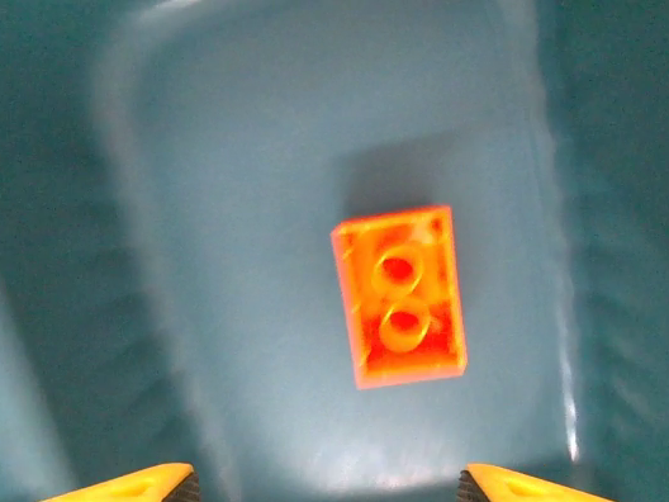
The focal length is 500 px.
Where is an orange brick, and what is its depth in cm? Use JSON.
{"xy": [394, 259], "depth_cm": 14.7}
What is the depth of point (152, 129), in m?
0.16
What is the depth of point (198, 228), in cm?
17.2
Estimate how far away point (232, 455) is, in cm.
19.3
